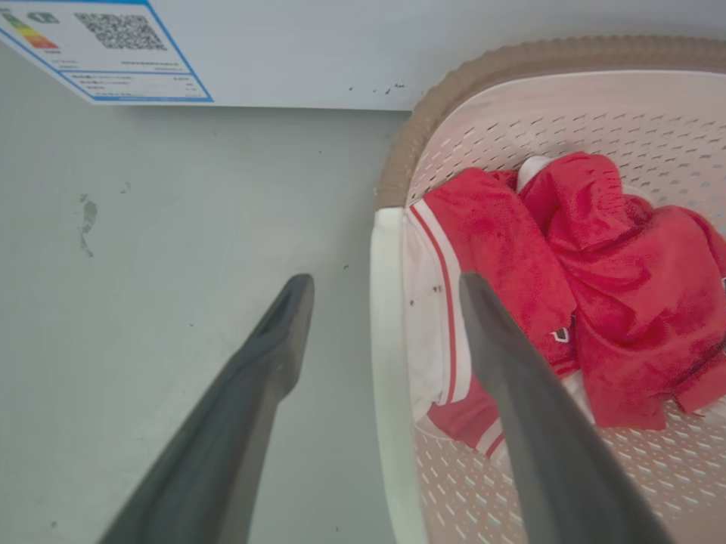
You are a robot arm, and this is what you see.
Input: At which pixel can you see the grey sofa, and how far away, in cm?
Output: Not in the image.
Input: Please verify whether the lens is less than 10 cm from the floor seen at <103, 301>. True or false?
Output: False.
